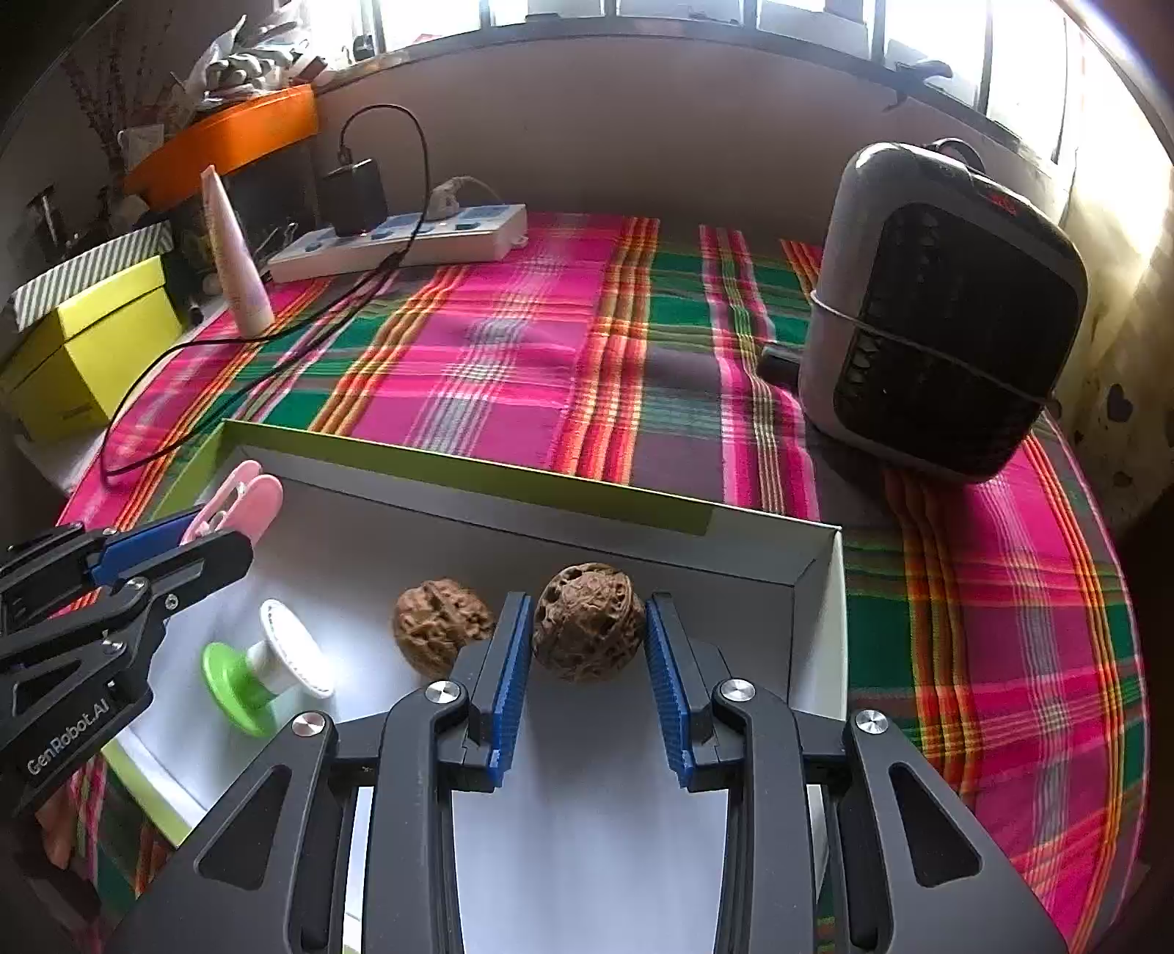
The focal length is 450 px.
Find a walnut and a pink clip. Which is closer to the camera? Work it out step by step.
Walnut: at (588, 617), depth ≈ 10.4 cm
Pink clip: at (246, 501), depth ≈ 12.4 cm
Depths: 10.4 < 12.4
Closer to the camera: walnut
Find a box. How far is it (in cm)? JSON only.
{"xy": [588, 853], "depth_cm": 9.2}
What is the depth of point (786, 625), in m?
0.129
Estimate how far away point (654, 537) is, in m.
0.133
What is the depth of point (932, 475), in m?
0.160
